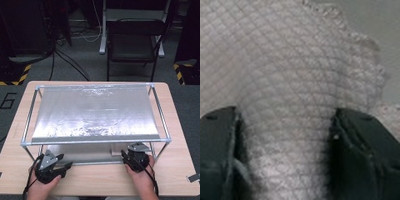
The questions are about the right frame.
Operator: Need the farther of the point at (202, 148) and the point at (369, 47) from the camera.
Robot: point at (369, 47)
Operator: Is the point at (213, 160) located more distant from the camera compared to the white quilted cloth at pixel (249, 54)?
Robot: No
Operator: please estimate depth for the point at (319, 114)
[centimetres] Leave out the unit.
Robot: 9
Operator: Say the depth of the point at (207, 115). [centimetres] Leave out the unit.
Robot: 9
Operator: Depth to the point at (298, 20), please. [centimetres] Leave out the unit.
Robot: 10
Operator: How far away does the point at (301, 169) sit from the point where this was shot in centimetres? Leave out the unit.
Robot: 9
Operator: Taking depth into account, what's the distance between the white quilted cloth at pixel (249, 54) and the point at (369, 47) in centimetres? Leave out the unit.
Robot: 3
